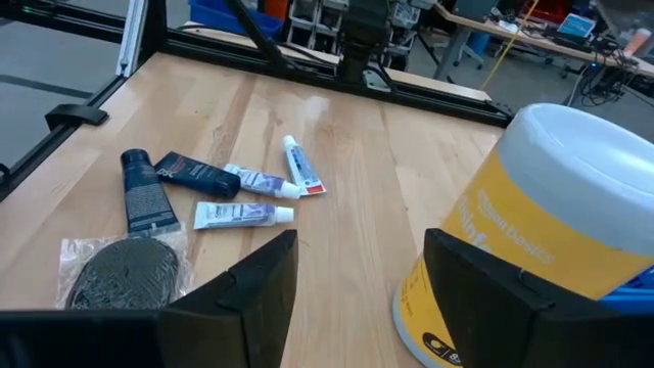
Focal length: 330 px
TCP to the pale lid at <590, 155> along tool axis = 7.0 cm
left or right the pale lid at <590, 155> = Right
